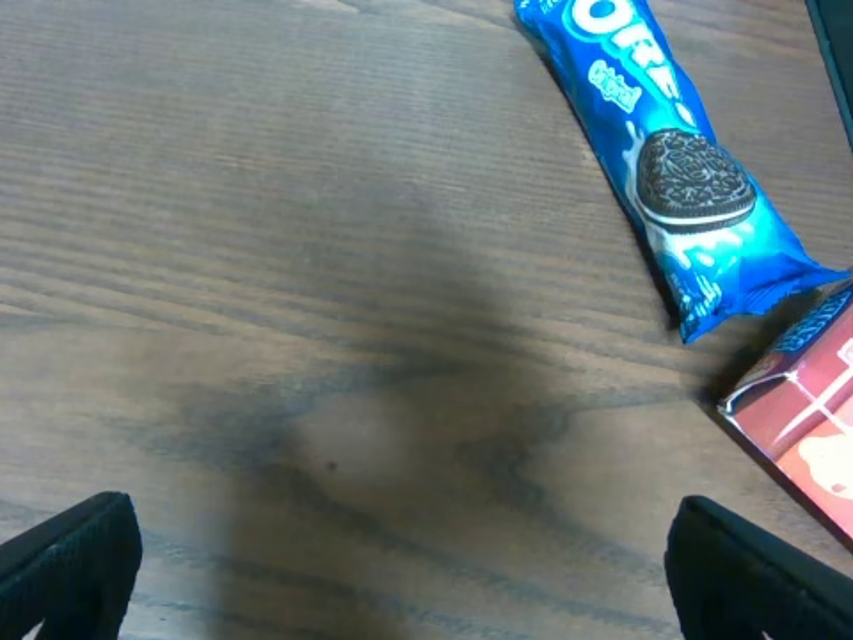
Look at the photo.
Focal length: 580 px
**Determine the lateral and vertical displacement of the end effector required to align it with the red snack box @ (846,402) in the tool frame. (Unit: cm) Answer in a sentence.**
Move the gripper 14 cm right and 3 cm down.

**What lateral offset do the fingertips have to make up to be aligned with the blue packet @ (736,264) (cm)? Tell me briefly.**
Estimate: 12 cm right.

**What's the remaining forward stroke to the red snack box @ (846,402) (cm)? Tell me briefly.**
8 cm more.

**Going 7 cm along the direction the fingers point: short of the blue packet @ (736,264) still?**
Yes

